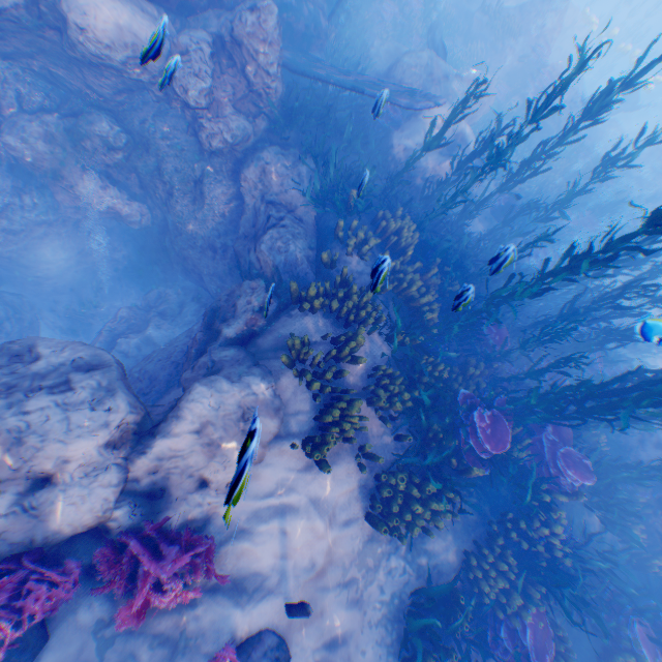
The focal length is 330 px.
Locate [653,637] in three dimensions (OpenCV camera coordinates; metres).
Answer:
(7.02, 6.68, 7.21)

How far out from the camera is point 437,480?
6.88m

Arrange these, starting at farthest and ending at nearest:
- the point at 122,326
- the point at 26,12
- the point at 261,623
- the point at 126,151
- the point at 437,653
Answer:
the point at 122,326
the point at 126,151
the point at 26,12
the point at 437,653
the point at 261,623

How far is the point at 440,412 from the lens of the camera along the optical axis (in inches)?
310

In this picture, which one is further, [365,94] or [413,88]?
[413,88]

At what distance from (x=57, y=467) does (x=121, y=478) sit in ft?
2.75

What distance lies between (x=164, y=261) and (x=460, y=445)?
11991 millimetres

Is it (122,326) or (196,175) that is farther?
(122,326)

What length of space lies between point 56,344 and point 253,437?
229 inches

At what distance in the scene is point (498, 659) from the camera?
6551mm

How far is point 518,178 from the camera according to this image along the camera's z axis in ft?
30.9

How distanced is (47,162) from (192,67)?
17.7 ft

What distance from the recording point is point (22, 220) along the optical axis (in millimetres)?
10102

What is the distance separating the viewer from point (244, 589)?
17.1ft

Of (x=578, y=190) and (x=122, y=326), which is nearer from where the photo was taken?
(x=578, y=190)

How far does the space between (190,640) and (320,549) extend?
2259 millimetres

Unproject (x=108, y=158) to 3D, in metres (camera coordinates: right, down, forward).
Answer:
(-6.39, -4.94, 9.49)

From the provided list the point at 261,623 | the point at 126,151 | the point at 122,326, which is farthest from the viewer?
the point at 122,326

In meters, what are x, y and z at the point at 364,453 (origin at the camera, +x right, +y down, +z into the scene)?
(0.69, 2.50, 6.75)

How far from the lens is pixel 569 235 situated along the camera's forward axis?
54.2 feet

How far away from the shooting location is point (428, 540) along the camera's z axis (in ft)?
23.2

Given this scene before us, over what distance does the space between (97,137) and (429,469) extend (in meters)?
12.1

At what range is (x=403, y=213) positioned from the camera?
416 inches
